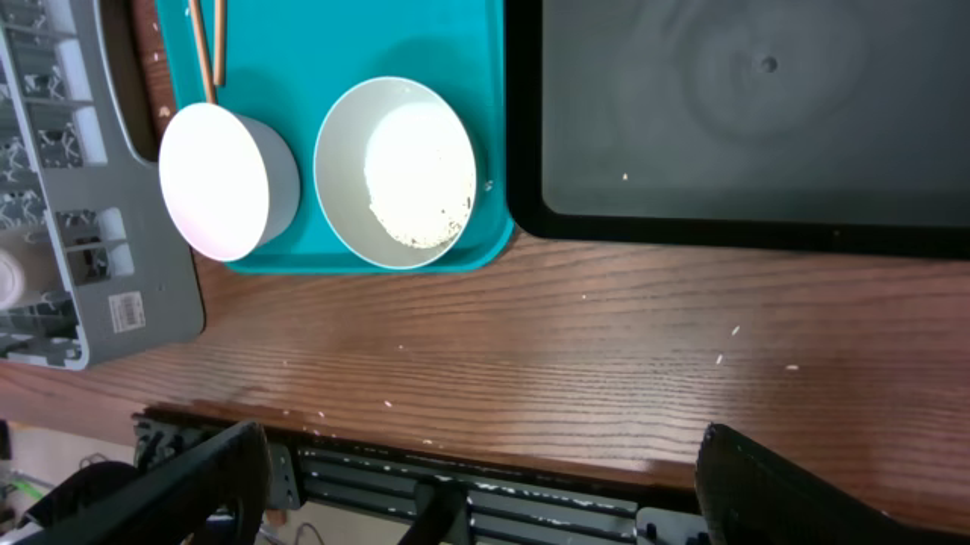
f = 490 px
(1) How far apart sideways are the gripper tips and the black tray @ (x=934, y=236), and in what direction? A rough figure will do. Don't use digits.
Solution: Right two hundred twenty-five millimetres
(2) Could you estimate how far the black tray @ (x=934, y=236) is from the camera? A rough figure will do. Don't use digits.
Solution: Two hundred forty-two millimetres
